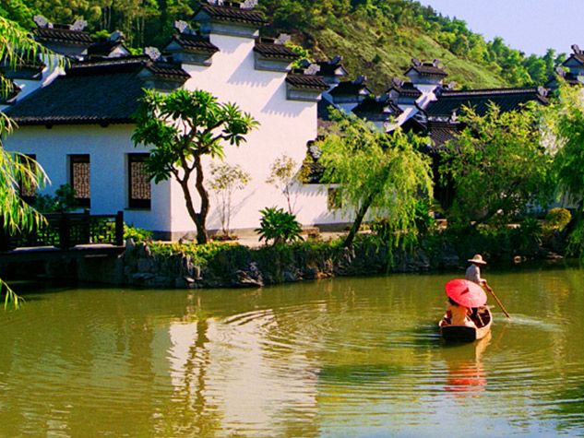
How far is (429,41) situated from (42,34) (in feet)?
190

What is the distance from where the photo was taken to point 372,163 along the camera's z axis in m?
21.1

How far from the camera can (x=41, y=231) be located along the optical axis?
18.7 m

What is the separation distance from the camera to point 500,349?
1358 cm

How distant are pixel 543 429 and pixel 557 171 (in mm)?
10362

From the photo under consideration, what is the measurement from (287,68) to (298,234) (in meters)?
4.78

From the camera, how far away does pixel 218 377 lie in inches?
467

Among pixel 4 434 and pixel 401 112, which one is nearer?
pixel 4 434

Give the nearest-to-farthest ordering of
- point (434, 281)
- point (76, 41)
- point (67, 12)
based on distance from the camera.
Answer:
point (434, 281)
point (76, 41)
point (67, 12)

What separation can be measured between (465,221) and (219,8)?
838 centimetres

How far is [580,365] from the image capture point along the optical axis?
491 inches

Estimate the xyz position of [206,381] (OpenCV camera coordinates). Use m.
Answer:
(-1.13, 2.14, 11.71)

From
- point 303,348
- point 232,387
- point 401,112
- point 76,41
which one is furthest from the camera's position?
point 401,112

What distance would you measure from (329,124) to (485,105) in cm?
903

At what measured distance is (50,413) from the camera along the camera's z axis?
10.2 meters

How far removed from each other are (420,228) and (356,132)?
310 centimetres

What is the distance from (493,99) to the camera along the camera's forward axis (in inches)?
1415

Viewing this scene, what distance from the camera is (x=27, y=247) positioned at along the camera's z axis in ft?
60.3

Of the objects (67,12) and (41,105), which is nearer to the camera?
(41,105)

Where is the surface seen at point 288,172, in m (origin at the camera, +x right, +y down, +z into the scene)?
(-0.10, -1.21, 23.28)

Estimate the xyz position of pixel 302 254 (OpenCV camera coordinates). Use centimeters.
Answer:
(24, 84, 2077)

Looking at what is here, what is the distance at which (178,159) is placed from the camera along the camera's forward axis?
63.3 ft

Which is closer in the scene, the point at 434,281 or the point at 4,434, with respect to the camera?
the point at 4,434
